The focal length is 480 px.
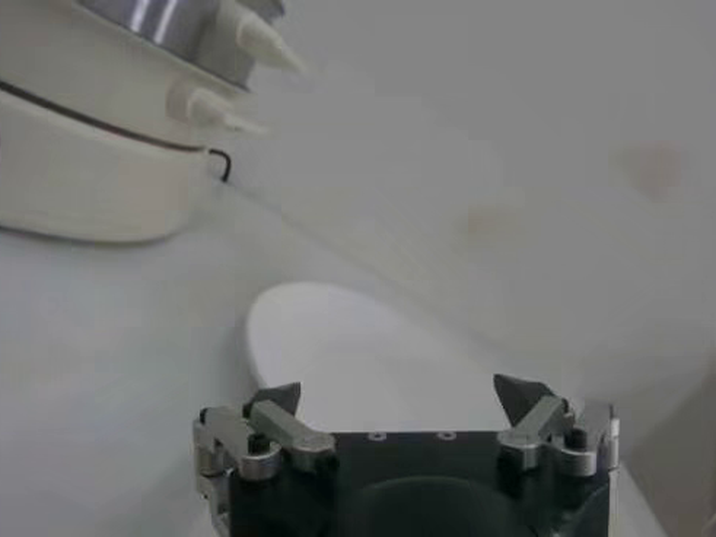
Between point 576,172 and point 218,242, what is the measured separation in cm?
46.8

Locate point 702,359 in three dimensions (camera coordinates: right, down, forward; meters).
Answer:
(0.483, 0.128, 0.645)

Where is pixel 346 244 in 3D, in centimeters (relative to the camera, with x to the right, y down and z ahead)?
(-1.6, -3.5, 70.9)

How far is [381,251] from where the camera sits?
0.70 meters

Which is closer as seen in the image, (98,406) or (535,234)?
(98,406)

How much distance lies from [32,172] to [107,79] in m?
0.07

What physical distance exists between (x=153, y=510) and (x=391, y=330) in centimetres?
30.5

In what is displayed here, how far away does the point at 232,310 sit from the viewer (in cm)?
38.6

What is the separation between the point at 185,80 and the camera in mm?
326

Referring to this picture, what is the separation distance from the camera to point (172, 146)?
364 mm

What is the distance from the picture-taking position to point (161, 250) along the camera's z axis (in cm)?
42.1

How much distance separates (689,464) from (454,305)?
0.42 meters

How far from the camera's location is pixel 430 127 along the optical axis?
659mm

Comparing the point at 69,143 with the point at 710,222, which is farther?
the point at 710,222

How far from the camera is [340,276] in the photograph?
607mm

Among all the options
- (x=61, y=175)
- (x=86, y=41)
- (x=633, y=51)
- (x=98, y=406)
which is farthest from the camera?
(x=633, y=51)

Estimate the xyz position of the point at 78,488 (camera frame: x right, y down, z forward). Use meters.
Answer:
(-0.110, 0.086, 0.191)

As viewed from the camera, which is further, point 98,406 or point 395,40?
point 395,40

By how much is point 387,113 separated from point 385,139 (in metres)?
0.04

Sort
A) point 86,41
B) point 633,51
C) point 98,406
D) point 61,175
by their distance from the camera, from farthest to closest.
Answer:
point 633,51, point 61,175, point 86,41, point 98,406

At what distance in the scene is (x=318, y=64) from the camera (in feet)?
2.23

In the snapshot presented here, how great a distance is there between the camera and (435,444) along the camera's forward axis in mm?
158

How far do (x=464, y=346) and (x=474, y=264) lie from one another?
0.13 metres
